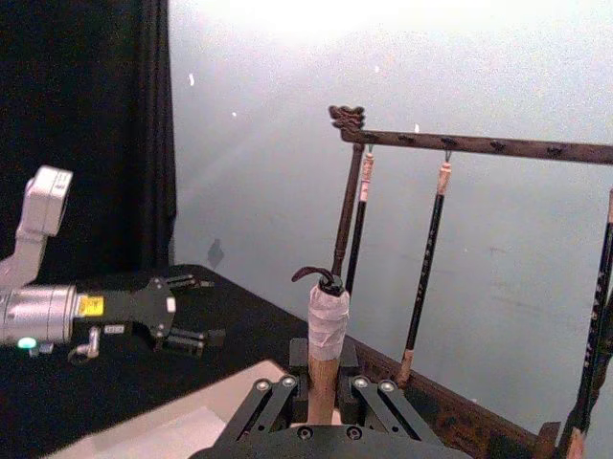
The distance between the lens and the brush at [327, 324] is 129 mm.
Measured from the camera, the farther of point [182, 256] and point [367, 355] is point [182, 256].
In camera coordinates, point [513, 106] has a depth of 438 mm.
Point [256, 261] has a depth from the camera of 801 mm.
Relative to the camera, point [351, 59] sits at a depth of 586 mm.
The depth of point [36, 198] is 285 mm.
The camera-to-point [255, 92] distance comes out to 751 mm.
